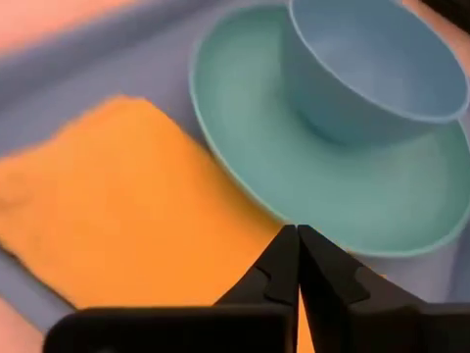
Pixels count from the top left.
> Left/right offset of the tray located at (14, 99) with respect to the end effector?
Left 16.8 cm
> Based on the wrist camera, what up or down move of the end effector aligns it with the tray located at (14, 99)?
Up 3.5 cm
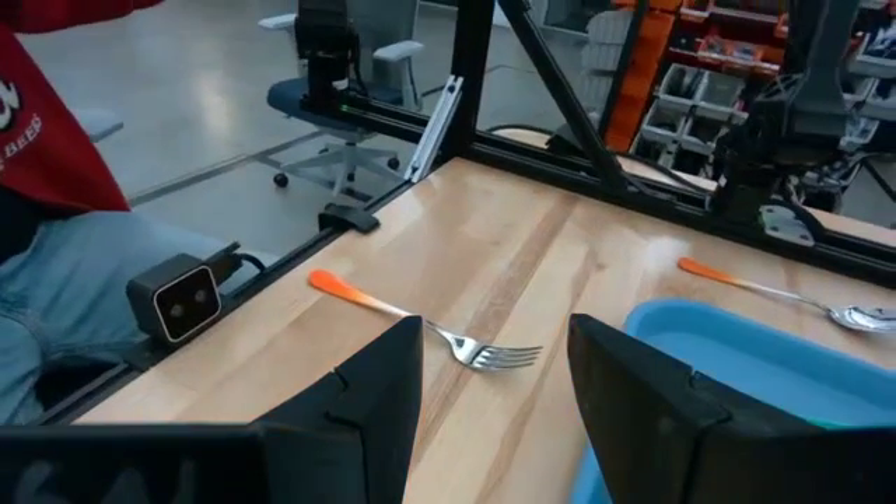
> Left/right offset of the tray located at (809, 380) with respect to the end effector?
Right 27.3 cm
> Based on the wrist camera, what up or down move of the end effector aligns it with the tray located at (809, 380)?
Down 16.1 cm
